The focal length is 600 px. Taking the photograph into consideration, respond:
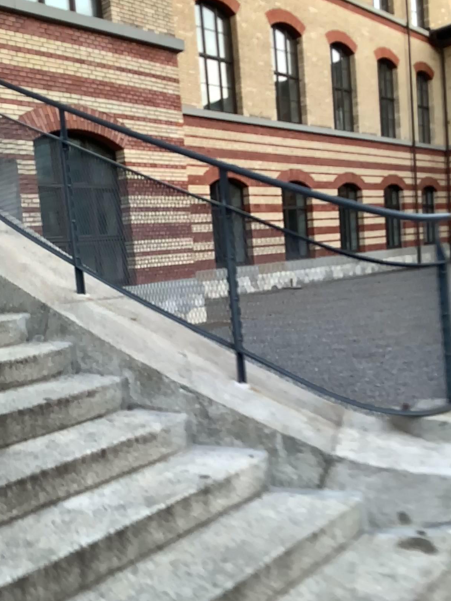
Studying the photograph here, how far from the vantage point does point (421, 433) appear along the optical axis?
102 inches

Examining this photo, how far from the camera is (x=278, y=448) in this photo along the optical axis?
7.75 ft

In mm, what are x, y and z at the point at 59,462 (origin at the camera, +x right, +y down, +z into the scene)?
(-575, 561, 2063)

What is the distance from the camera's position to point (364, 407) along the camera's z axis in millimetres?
2669

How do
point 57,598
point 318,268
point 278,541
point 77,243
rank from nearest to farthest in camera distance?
point 57,598 → point 278,541 → point 318,268 → point 77,243

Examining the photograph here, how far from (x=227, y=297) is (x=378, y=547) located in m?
1.18

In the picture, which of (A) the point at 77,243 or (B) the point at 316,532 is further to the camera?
(A) the point at 77,243

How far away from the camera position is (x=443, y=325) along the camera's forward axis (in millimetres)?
2681

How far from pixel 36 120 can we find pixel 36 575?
2.56 metres

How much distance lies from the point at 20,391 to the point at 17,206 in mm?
1458

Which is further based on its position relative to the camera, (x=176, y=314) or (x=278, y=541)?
(x=176, y=314)

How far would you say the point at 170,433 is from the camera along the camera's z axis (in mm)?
2413

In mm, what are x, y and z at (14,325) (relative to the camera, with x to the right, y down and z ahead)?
(-1035, 123, 2909)

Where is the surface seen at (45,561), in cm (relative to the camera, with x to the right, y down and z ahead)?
(-50, 73, 165)

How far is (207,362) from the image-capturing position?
2.80 meters

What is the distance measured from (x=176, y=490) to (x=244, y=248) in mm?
1092

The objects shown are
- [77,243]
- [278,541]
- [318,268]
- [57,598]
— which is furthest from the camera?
[77,243]

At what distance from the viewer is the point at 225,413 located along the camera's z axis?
2.45 metres

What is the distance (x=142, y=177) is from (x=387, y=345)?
54.0 inches

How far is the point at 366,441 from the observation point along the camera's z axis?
244 cm

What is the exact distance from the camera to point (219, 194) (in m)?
2.68

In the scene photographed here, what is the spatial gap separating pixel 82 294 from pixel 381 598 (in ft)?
6.67

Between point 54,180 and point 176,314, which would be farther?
point 54,180
